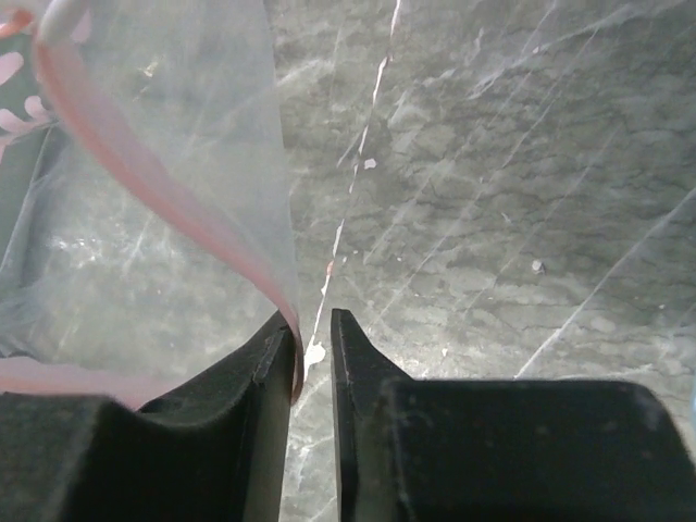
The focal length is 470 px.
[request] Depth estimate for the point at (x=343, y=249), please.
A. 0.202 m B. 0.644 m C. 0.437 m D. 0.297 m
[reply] D. 0.297 m
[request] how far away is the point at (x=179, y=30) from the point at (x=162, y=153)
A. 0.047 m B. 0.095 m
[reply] B. 0.095 m
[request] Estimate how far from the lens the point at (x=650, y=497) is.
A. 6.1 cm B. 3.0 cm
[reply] B. 3.0 cm
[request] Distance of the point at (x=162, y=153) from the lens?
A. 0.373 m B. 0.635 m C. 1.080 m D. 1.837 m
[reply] A. 0.373 m
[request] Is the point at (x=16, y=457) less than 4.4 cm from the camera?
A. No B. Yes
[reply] B. Yes
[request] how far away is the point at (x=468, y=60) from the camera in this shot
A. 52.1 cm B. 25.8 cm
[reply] B. 25.8 cm
